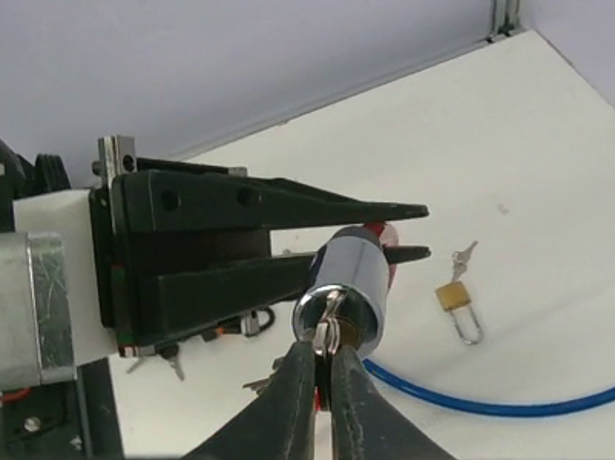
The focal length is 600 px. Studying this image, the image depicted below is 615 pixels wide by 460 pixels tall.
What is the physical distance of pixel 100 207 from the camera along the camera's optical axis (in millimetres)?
215

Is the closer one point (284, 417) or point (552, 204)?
point (284, 417)

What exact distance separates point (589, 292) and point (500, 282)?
9.2cm

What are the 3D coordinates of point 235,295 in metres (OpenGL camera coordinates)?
(-0.027, -0.025, -0.225)

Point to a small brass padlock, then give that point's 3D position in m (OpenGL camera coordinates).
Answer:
[456,304], at (0.160, -0.080, -0.636)

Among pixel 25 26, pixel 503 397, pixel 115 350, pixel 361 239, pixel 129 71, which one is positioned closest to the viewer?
pixel 361 239

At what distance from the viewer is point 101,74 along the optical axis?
0.819 m

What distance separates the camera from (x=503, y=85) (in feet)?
2.757

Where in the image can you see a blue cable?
(569, 405)

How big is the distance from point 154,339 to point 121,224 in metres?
0.042

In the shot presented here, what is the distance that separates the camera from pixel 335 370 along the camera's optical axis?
0.122m

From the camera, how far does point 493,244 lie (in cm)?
68.5

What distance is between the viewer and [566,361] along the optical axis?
583mm

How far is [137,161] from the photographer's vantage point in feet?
0.751

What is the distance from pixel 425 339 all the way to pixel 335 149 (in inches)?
12.30

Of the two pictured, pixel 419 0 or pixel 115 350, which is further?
pixel 419 0

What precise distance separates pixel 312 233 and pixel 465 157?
0.222 metres

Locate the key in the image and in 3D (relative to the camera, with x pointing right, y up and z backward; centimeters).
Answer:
(327, 331), at (0.5, -2.6, -15.2)

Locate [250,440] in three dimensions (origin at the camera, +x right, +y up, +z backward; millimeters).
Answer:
(-8, -30, -83)

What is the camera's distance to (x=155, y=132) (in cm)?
91.0
